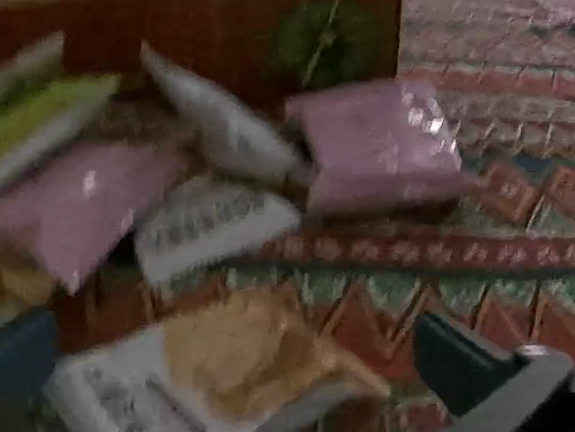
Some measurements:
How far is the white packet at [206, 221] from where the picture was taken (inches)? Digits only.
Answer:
8.8
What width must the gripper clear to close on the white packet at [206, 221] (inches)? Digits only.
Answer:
1.3
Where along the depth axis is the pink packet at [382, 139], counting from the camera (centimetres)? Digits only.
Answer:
24.2
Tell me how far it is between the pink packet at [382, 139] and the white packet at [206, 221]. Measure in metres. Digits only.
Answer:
0.082
